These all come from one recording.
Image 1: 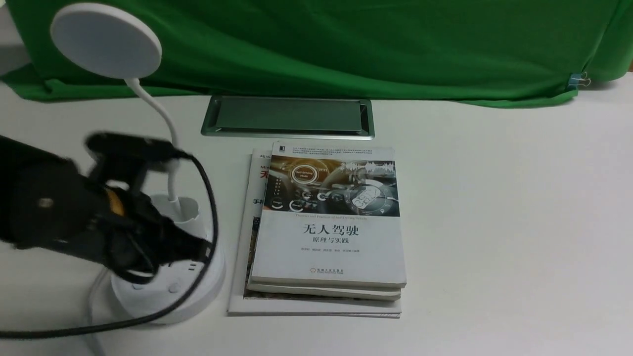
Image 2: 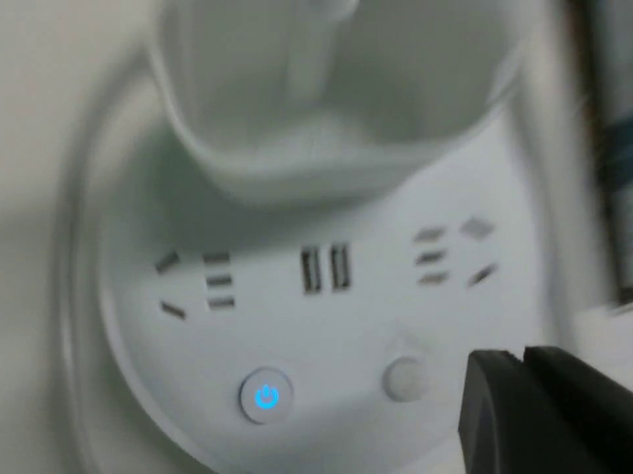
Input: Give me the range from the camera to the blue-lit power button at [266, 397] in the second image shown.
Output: roughly 18.0cm
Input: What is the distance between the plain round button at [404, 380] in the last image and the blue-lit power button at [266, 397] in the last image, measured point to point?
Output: roughly 4.3cm
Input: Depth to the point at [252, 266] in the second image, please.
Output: roughly 18.2cm
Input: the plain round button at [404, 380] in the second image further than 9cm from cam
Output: yes
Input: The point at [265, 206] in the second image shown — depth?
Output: roughly 17.9cm
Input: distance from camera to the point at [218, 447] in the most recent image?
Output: roughly 18.2cm
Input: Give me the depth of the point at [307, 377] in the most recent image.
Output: roughly 18.3cm
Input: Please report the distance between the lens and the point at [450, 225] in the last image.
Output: roughly 19.0cm
